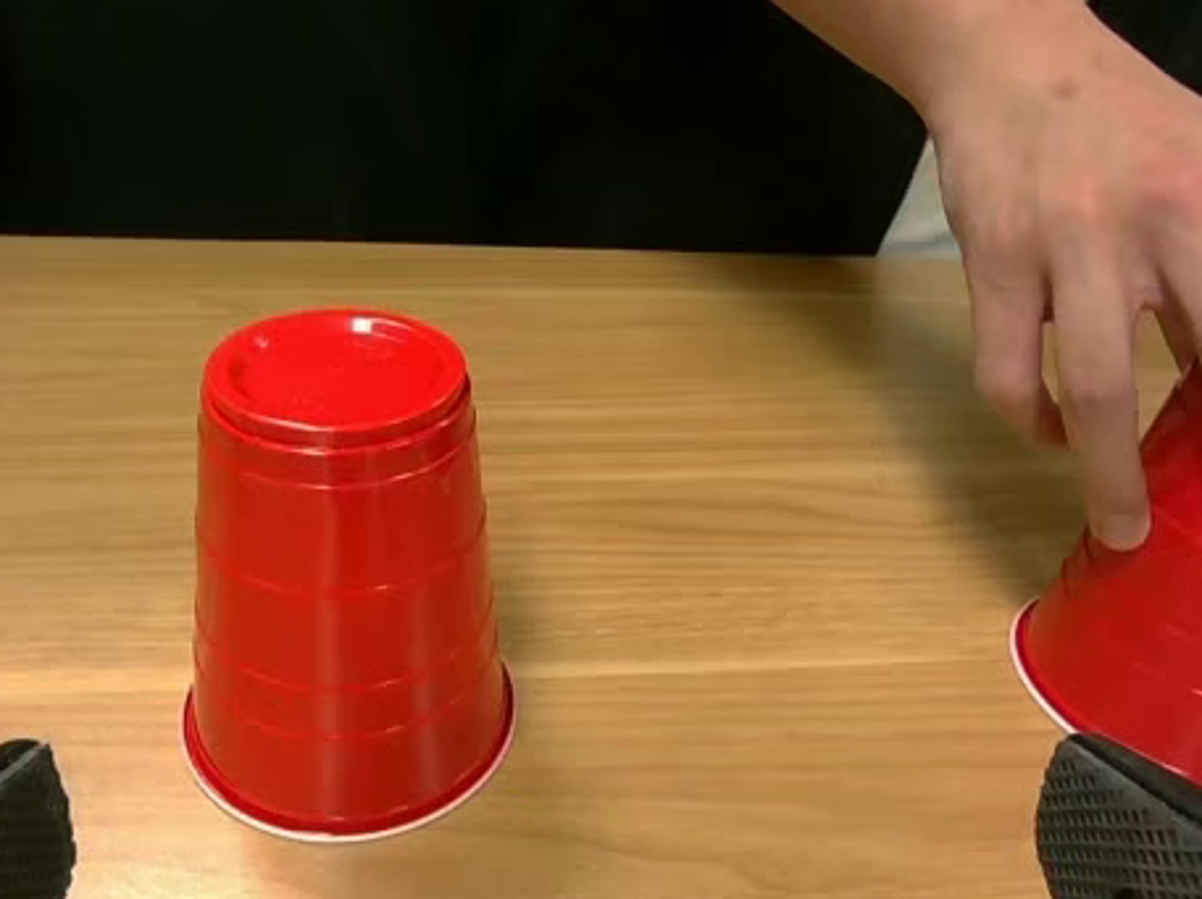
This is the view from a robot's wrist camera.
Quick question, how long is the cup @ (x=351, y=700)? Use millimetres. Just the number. 135
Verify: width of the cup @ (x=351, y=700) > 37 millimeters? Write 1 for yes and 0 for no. 1
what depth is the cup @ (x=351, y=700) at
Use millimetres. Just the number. 248
